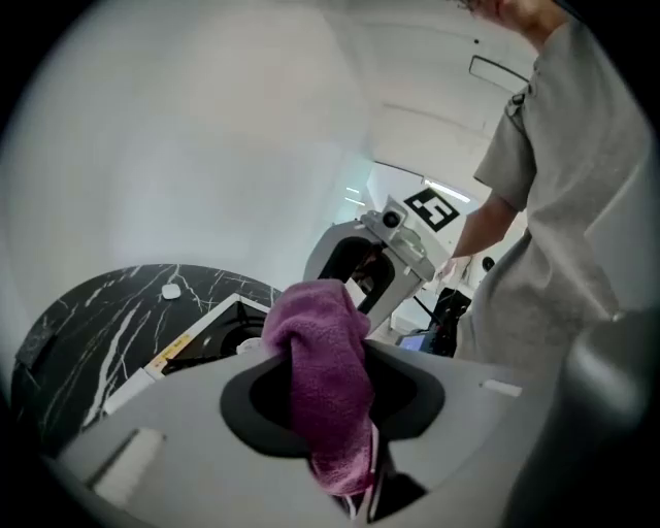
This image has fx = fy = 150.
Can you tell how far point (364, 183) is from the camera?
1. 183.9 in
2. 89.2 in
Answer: 2
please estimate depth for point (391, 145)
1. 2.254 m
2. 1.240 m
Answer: 1
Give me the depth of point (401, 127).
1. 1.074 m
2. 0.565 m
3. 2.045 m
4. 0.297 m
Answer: 3
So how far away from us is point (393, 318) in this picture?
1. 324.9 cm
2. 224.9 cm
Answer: 2
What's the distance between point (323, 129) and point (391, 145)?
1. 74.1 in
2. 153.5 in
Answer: 1
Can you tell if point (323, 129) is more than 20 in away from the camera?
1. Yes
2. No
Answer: 1
